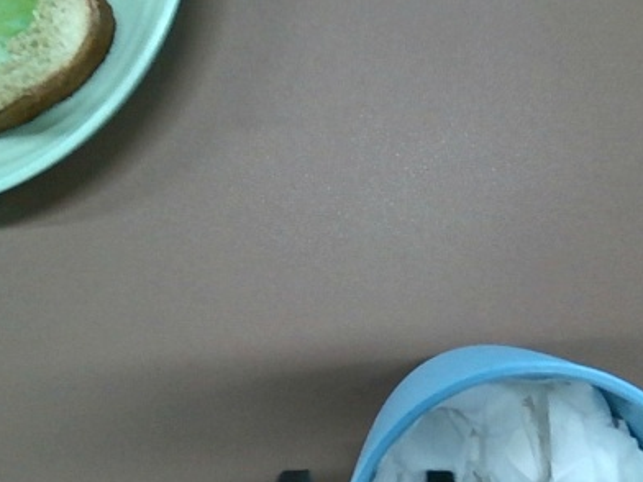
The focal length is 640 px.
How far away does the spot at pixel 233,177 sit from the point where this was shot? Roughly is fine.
around 23 cm
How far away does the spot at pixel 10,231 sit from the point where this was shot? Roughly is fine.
around 24 cm
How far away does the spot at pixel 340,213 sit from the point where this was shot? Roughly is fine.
around 23 cm
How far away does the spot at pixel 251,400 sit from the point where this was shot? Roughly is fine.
around 23 cm
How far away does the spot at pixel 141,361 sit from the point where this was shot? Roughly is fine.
around 23 cm
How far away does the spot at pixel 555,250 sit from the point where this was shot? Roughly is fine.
around 22 cm
